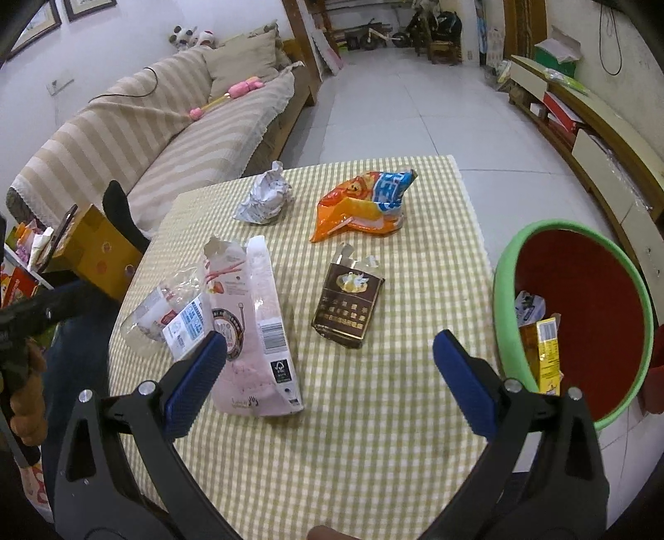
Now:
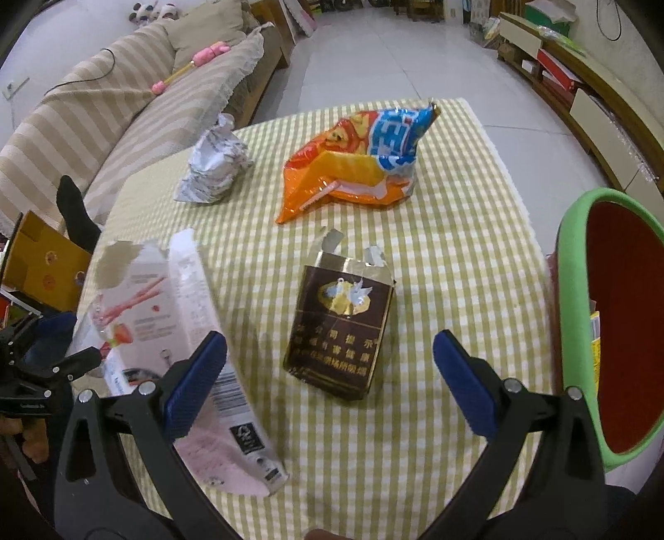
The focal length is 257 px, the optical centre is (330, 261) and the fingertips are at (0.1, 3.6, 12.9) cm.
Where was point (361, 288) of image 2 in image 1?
[362, 278]
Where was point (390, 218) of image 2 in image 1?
[385, 242]
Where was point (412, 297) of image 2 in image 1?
[395, 290]
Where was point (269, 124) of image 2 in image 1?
[305, 169]
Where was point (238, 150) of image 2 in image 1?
[286, 189]
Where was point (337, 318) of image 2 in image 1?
[346, 294]
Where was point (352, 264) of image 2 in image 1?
[357, 264]
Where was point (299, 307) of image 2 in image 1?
[325, 287]
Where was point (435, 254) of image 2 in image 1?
[413, 265]
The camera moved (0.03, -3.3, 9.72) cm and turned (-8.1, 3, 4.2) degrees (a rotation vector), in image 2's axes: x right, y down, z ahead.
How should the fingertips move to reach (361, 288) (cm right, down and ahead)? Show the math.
Same point in image 1: (362, 278)
Lens distortion: small
With the camera's turn undone = (362, 278) rotated by (8.1, -3, -4.2) degrees = (348, 240)
Disparity in y = 240 - 288 = -48 px
Pixels from centre = 240 - 261 = -21 px
Depth = (focal length × move down - pixels from centre × move ahead) / disparity = (257 × (-3.3) - (-21) × 9.72) / (-48) = (-848.1 - (-204.12)) / (-48) = -643.98 / (-48) = 13.4 cm
Right of the camera = (x - centre x) × depth / focal length = (361 - 330) × 13.4 / 257 = 1.6 cm
Down from the camera = (y - centre y) × depth / focal length = (288 - 261) × 13.4 / 257 = 1.4 cm
From the fingertips = (right, down, depth) - fingertips = (1.6, 1.4, 13.4) - (0.1, 3.6, 12.9) = (1.5, -2.2, 0.5) cm
Between the fingers? no
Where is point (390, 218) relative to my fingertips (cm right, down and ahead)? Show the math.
Same point in image 1: (385, 242)
Lens distortion: small
With the camera's turn undone = (385, 242) rotated by (8.1, -3, -4.2) degrees = (369, 202)
Disparity in x = 369 - 390 = -21 px
Pixels from centre = 369 - 330 = 39 px
Depth = (focal length × move right - pixels from centre × move ahead) / disparity = (257 × 0.03 - 39 × 9.72) / (-21) = (7.71 - 379.08) / (-21) = -371.37 / (-21) = 17.7 cm
Right of the camera ≈ 4.3 cm
Down from the camera ≈ -3.0 cm
From the fingertips = (right, down, depth) - fingertips = (4.3, -3.0, 17.7) - (0.1, 3.6, 12.9) = (4.2, -6.6, 4.8) cm
Between the fingers? no
